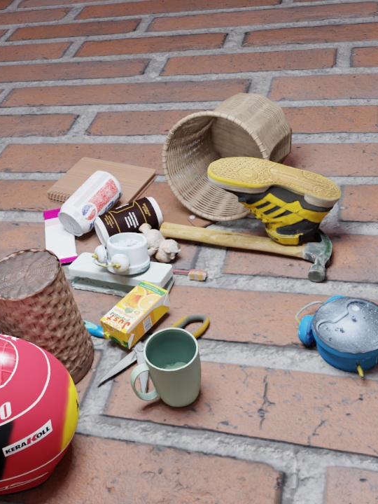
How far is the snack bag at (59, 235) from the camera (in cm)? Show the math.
Edge pixels: (55, 208), (64, 264)
Physical size ≈ 12.0 cm
Apparent size = √((64 - 55)² + (264 - 208)²) = 57 px
Focal length ≈ 640 px
Distance = focal length · physical size / apparent size = 640 · 12.0 / 57 = 134.7 cm
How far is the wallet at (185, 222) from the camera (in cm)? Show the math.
Edge pixels: (164, 220), (210, 231)
Physical size ≈ 9.7 cm
Apparent size = √((210 - 164)² + (231 - 220)²) = 47 px
Distance = focal length · physical size / apparent size = 640 · 9.7 / 47 = 132.1 cm
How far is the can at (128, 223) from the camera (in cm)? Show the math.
Edge pixels: (94, 229), (160, 210)
Physical size ≈ 14.1 cm
Apparent size = √((160 - 94)² + (229 - 210)²) = 69 px
Distance = focal length · physical size / apparent size = 640 · 14.1 / 69 = 130.8 cm
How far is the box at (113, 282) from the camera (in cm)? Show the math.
Edge pixels: (67, 268), (173, 284)
Physical size ≈ 20.4 cm
Apparent size = √((173 - 67)² + (284 - 268)²) = 107 px
Distance = focal length · physical size / apparent size = 640 · 20.4 / 107 = 122.0 cm
